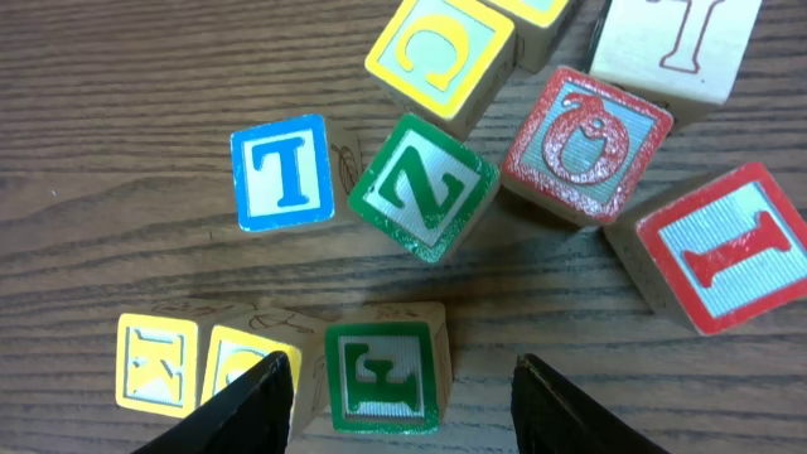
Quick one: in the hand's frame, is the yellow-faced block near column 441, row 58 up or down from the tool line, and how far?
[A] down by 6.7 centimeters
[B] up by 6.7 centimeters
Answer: [B]
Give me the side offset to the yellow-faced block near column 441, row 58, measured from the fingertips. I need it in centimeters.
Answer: Right by 1.1 centimeters.
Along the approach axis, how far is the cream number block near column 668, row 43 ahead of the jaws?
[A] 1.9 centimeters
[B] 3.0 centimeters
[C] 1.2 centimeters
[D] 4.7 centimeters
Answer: [B]
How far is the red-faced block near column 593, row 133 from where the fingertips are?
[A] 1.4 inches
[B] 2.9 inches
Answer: [B]
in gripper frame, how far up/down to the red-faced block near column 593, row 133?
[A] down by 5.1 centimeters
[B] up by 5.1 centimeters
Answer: [B]
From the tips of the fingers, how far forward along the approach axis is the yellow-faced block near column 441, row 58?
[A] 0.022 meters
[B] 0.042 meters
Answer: [B]
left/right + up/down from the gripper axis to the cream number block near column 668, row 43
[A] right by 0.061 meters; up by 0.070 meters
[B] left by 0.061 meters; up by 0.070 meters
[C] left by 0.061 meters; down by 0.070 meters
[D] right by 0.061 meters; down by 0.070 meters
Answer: [A]
